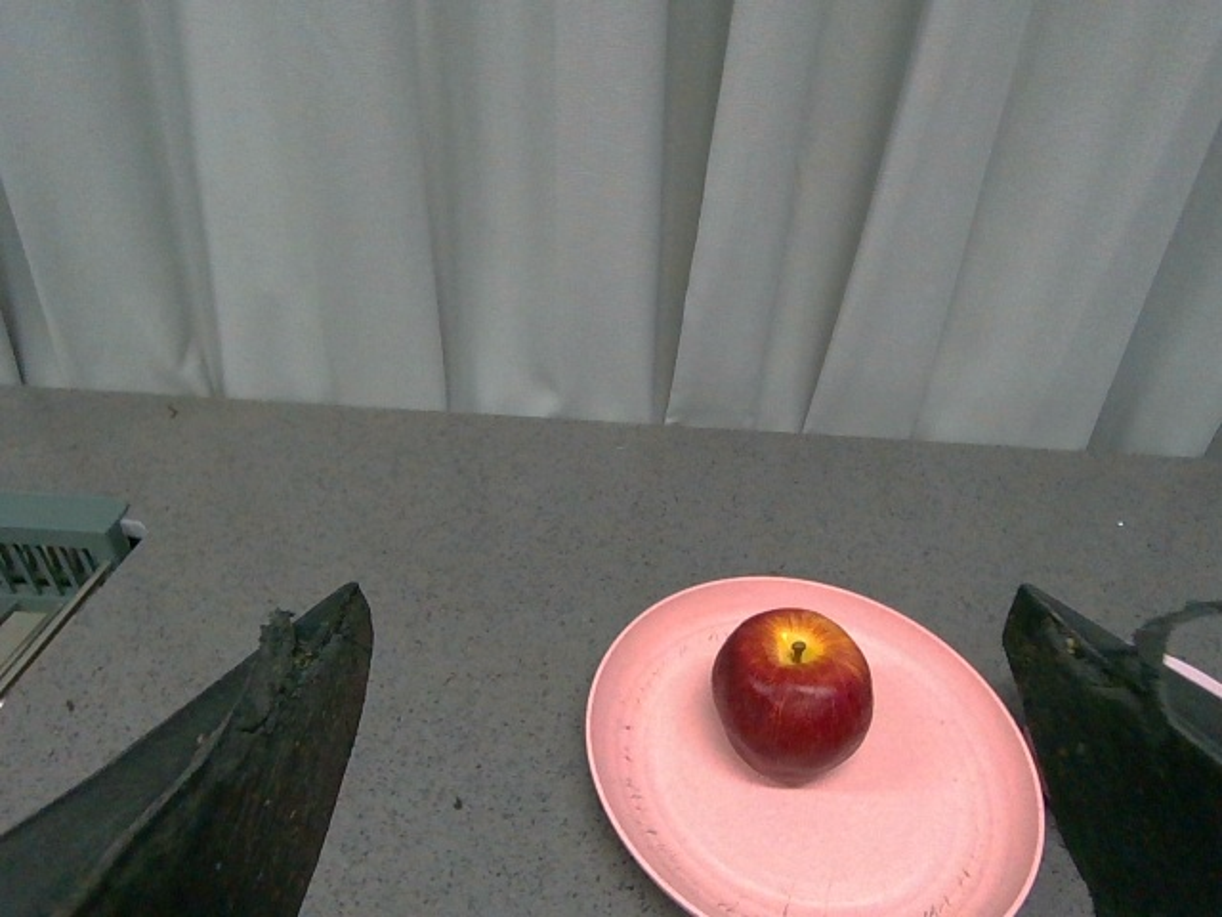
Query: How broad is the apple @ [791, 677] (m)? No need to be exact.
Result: The apple @ [791, 677]: about 0.08 m.
